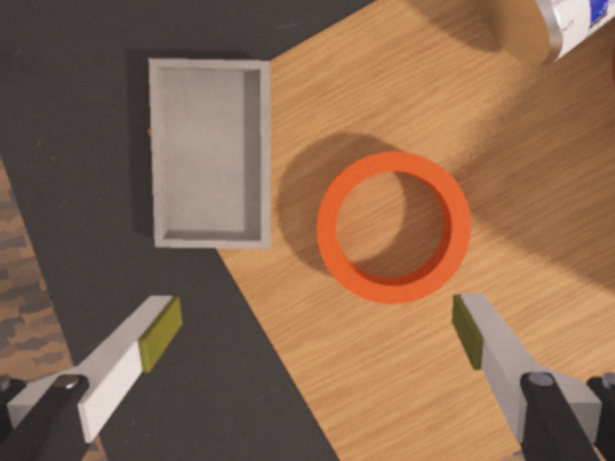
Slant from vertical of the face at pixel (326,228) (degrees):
90 deg
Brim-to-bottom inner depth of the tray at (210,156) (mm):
10 millimetres
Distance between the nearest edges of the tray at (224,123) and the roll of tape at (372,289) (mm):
32 millimetres
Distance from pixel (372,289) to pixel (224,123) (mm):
149 millimetres
